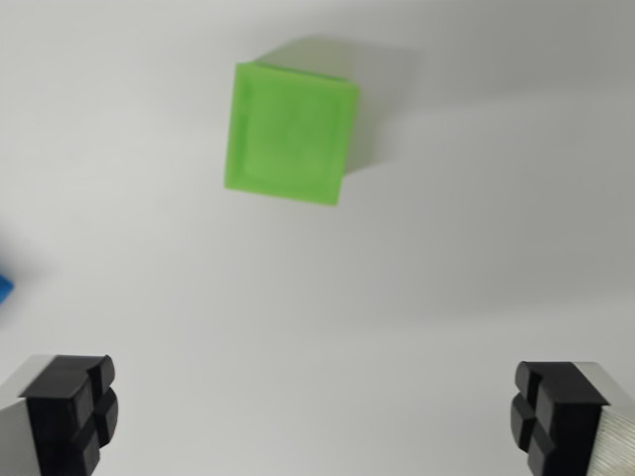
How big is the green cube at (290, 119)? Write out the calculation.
Physical span ≈ 5.4 cm
Opposite edges: (278, 196), (299, 72)
Apparent span = √((299 − 278)² + (196 − 72)²) = 126 px
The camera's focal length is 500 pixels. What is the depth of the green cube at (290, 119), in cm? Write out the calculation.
Depth = focal length × physical span ÷ apparent span = 500 × 5.4 ÷ 126 = 21.4 cm
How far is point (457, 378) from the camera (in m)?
0.320
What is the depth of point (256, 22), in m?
0.252
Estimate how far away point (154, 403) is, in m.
0.325
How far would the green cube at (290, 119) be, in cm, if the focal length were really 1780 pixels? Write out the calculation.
Depth = focal length × physical span ÷ apparent span = 1780 × 5.4 ÷ 126 = 76.3 cm
